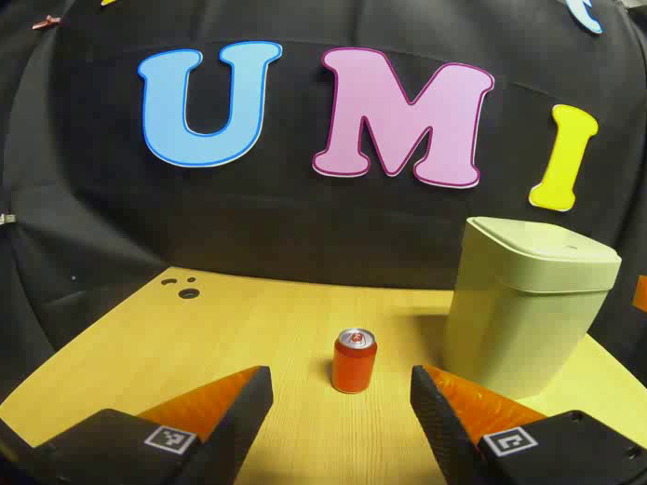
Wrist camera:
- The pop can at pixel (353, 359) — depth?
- 37.8 centimeters
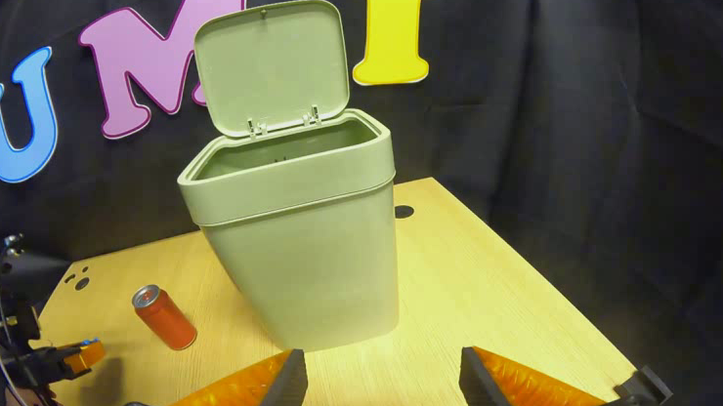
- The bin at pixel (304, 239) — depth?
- 28.0 centimeters
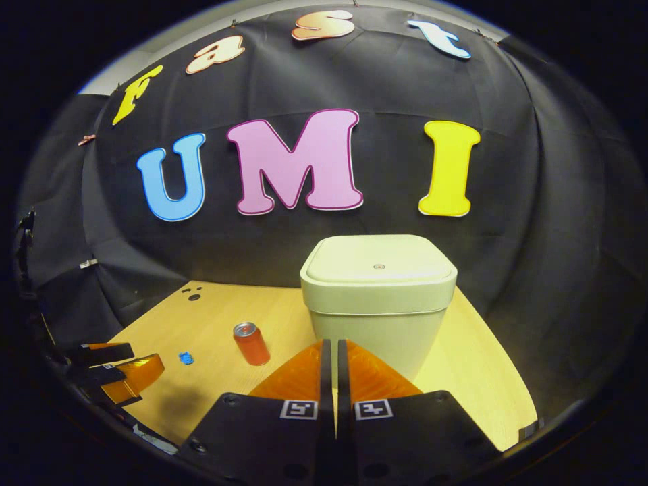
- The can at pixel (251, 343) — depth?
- 38.4 centimeters
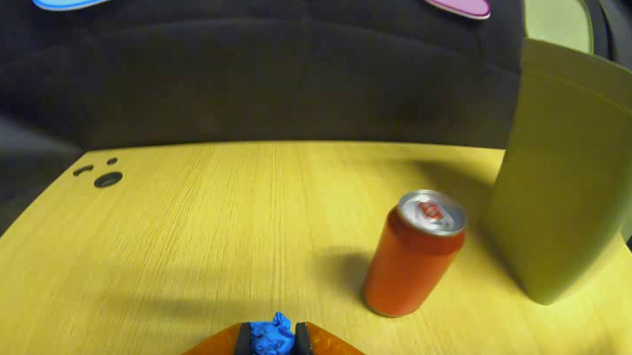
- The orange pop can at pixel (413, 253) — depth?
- 17.5 centimeters
